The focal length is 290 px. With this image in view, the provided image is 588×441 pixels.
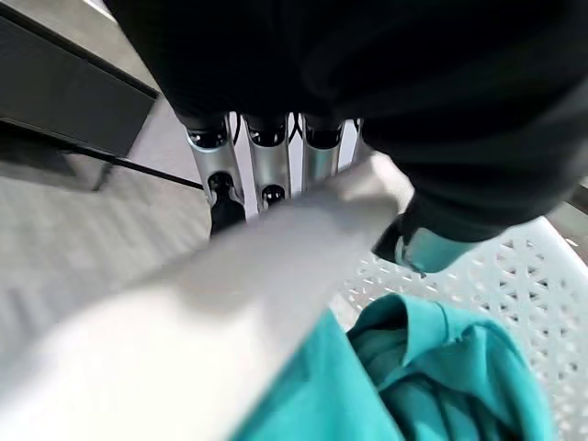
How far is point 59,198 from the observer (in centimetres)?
107.3

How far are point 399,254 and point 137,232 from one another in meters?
1.34

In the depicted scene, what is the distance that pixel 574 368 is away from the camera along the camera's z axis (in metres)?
0.18

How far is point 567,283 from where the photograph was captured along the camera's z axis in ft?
0.60

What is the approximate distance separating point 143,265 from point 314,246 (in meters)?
1.20

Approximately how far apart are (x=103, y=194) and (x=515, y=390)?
4.932 feet

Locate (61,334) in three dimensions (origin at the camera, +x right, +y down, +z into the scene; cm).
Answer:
(-5.3, 2.1, 6.3)

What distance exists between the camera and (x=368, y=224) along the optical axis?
0.342 feet

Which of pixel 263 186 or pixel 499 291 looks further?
pixel 499 291

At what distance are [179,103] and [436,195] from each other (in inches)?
2.80

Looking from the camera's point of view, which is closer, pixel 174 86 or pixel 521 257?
pixel 174 86

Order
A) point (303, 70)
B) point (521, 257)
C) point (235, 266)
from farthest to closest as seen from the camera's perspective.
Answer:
point (521, 257) → point (235, 266) → point (303, 70)

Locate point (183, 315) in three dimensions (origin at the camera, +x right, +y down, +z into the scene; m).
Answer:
(-0.029, 0.019, 0.071)

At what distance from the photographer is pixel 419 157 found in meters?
0.07

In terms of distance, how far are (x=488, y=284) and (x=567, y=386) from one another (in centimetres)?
7.8

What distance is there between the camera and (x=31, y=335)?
27.98 inches

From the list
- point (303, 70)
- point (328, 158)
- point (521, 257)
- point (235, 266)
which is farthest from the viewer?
point (521, 257)

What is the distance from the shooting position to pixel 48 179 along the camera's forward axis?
1.10 metres

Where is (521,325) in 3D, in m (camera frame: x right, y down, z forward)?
(0.147, 0.059, 0.192)

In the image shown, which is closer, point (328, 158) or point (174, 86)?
point (174, 86)

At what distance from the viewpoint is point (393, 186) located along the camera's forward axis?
11.4 centimetres

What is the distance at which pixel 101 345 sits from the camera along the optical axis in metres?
0.06
